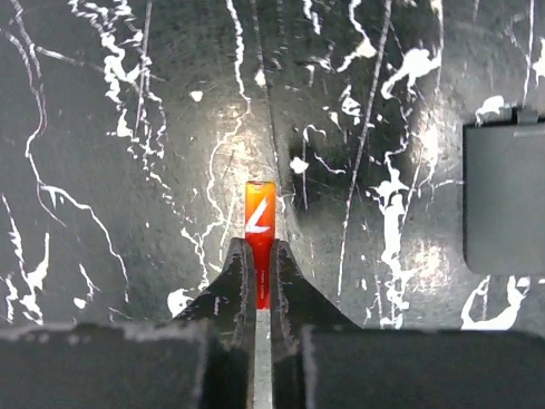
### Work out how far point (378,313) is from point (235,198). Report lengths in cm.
~7.8 cm

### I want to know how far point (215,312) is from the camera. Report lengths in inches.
It's about 3.4 in away.

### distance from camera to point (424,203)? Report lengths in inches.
About 6.5 in from the camera.

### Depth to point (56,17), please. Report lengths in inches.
Somewhere near 6.8 in.

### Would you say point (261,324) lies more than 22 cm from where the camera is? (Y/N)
N

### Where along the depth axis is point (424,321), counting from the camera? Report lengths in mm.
Depth: 182 mm.

